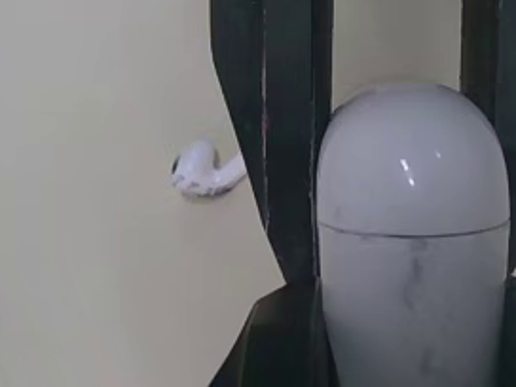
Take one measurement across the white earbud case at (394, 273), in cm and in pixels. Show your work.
Real size ≈ 2.0 cm
Endpoints: (321, 273), (505, 273)
Size in pixels = 505 − 321 = 184 px
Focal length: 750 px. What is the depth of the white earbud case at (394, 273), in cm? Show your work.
Distance from the camera = focal length × real size / size in pixels = 750 × 2.0 / 184 = 8.2 cm
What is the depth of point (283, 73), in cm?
9.7
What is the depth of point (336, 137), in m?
0.081
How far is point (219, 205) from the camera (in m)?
0.222
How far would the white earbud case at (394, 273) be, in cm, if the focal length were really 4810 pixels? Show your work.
Distance from the camera = focal length × real size / size in pixels = 4810 × 2.0 / 184 = 52.3 cm
